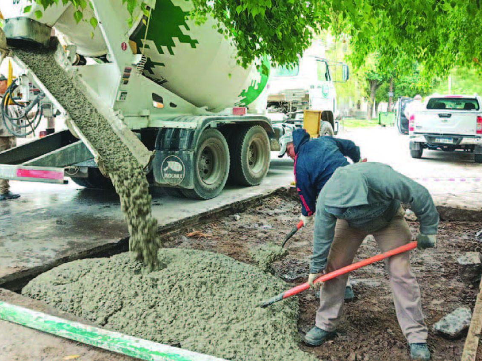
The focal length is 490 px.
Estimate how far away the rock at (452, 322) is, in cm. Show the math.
Edges: (435, 332), (471, 309)
Actual size ≈ 30.2 cm
Apparent size = √((471 - 435)² + (332 - 309)²) = 43 px
Distance from the camera = focal length · actual size / apparent size = 490 · 30.2 / 43 = 344.1 cm
